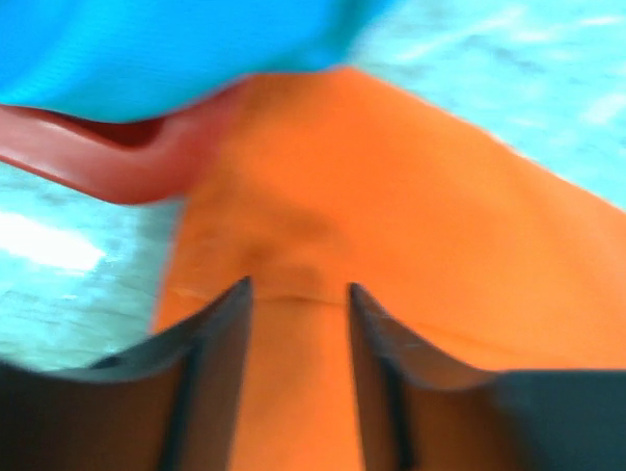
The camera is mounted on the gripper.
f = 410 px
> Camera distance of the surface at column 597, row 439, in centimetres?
3.0
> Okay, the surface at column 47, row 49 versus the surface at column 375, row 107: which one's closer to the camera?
surface at column 47, row 49
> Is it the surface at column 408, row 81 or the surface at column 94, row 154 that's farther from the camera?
surface at column 408, row 81
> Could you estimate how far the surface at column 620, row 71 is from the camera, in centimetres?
25.7
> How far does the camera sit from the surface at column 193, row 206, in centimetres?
17.7
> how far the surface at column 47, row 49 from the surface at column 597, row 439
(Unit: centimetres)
9.6
